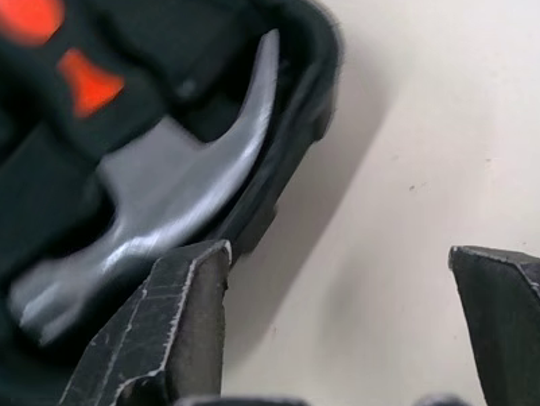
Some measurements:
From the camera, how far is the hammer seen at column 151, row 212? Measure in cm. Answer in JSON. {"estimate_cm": 14.6}
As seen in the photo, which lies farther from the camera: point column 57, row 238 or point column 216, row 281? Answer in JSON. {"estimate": "point column 57, row 238"}
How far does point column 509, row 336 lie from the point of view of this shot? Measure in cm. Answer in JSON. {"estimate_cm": 8.0}
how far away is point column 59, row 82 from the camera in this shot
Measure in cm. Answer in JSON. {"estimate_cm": 17.1}
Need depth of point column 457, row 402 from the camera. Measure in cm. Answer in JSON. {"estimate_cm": 5.8}
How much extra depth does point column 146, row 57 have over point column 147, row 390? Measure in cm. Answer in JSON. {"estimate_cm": 10.7}
